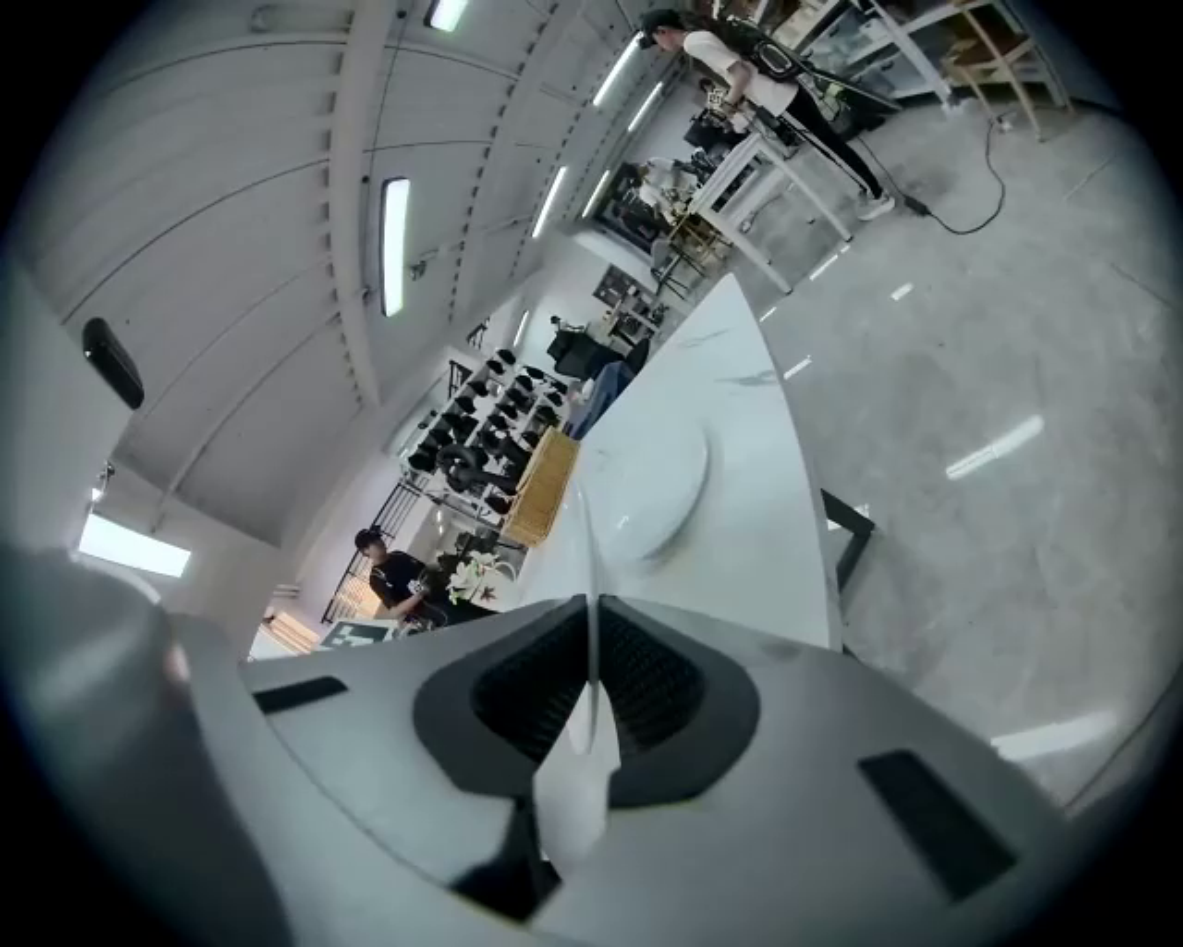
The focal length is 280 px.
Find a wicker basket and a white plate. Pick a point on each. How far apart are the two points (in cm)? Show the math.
Wicker basket: at (544, 481), depth ≈ 68.2 cm
White plate: at (647, 498), depth ≈ 29.4 cm
Offset across the image ≈ 18.5 cm
Depth offset = 68.2 − 29.4 = 38.8 cm
Straight-line distance = √(offset across the image² + depth offset²) = √(18.5² + 38.8²) = 43.0 cm
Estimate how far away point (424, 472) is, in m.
2.490
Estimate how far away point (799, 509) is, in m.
0.134
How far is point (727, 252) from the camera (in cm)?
285.9
